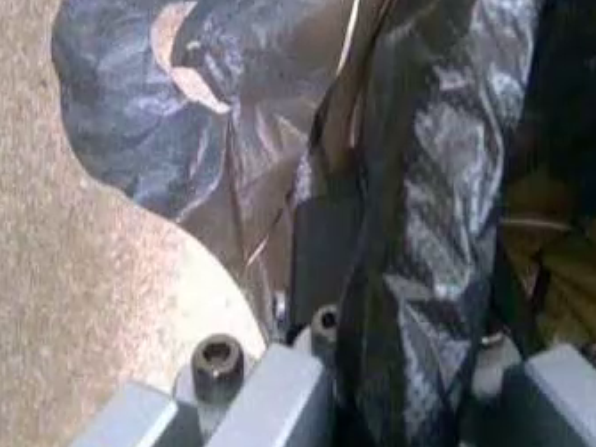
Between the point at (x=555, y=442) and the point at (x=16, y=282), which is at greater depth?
The point at (x=16, y=282)
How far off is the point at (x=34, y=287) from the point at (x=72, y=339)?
Roughly 45 millimetres
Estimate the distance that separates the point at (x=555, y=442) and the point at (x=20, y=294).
Roughly 408 millimetres
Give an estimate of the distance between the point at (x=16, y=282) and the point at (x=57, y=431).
Roughly 91 millimetres
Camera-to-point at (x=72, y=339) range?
Roughly 450 millimetres
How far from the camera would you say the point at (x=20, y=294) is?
Roughly 414 millimetres
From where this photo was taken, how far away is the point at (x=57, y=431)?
Roughly 438 millimetres
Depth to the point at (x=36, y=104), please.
Roughly 422 millimetres
